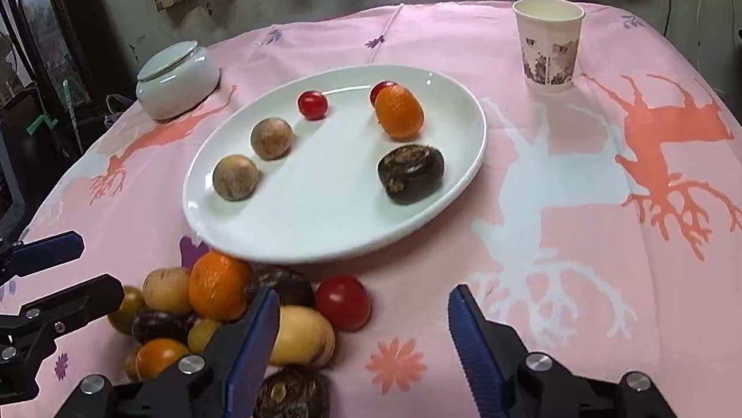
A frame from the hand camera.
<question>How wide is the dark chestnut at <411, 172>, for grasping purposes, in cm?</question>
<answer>About 5 cm</answer>
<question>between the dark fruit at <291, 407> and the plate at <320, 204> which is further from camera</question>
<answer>The plate</answer>
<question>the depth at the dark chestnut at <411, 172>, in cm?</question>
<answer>About 24 cm</answer>
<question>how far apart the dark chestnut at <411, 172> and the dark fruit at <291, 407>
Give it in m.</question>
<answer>About 0.16 m</answer>
